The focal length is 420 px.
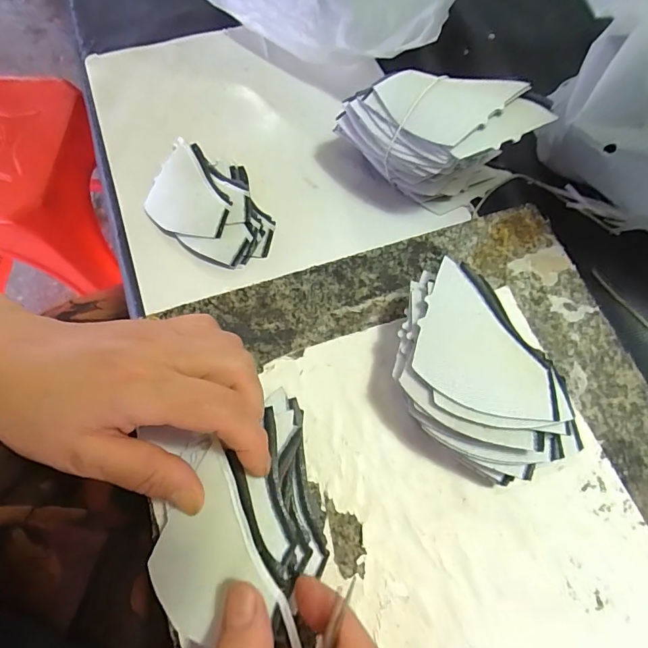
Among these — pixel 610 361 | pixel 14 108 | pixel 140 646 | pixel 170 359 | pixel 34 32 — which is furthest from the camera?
pixel 34 32

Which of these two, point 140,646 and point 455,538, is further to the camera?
point 140,646

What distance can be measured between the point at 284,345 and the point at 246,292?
0.05 metres

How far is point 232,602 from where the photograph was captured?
0.17 m

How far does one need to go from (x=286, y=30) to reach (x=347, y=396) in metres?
0.32

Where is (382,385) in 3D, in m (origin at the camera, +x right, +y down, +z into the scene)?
(0.036, 0.038, 0.259)

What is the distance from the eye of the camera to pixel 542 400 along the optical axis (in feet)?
0.67

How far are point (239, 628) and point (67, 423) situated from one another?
11.0 cm

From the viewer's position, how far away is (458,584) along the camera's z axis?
0.22m

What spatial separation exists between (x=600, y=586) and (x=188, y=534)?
213mm

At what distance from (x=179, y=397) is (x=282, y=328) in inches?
3.87

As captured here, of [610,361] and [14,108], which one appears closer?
[610,361]

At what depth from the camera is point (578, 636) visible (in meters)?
0.21

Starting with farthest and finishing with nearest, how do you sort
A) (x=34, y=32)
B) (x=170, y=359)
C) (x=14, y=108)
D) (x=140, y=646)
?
(x=34, y=32)
(x=14, y=108)
(x=140, y=646)
(x=170, y=359)

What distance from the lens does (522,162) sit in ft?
1.17

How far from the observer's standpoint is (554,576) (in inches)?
8.71

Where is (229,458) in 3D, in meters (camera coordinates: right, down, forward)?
(-0.050, 0.071, 0.225)

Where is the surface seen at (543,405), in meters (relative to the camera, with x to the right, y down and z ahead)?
(0.106, 0.039, 0.204)

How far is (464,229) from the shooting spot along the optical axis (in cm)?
29.8

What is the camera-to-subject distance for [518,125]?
0.877ft

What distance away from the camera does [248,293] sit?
28.4cm
